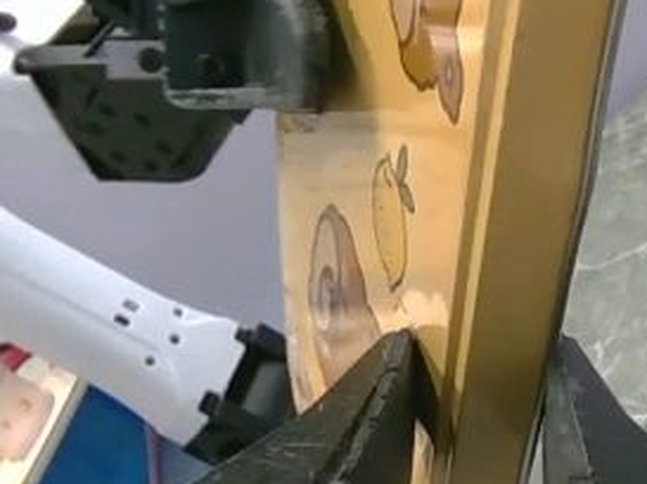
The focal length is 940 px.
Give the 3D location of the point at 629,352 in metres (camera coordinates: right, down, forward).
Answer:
(0.178, 0.065, 0.524)

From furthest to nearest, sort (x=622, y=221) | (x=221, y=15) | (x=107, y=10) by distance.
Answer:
1. (x=622, y=221)
2. (x=107, y=10)
3. (x=221, y=15)

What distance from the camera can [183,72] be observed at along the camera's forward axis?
0.221 metres

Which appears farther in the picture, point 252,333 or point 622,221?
point 622,221

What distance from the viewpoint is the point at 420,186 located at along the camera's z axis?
13.3 centimetres

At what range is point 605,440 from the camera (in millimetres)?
94

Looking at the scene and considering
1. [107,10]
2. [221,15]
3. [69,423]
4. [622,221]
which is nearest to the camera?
[221,15]

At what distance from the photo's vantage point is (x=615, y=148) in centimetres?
69.2

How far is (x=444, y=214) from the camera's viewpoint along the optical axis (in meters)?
0.123

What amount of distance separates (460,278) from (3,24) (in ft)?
1.028

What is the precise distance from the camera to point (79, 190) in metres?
0.862

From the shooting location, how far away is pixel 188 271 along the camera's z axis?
89.7cm

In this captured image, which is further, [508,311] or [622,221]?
[622,221]

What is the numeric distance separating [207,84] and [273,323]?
70.8 centimetres

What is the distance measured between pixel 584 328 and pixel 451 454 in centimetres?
46.5

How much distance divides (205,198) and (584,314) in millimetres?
387

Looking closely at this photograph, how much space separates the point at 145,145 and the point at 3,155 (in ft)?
0.264

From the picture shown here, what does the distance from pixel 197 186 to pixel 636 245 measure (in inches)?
15.99

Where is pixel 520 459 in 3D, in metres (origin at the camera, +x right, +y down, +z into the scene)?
(0.029, 0.032, 0.135)

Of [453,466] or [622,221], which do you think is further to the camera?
[622,221]

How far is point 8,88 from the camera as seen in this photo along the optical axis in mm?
377

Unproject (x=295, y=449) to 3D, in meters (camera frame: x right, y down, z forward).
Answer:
(-0.003, 0.021, 0.098)

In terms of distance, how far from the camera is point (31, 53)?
36.9 cm
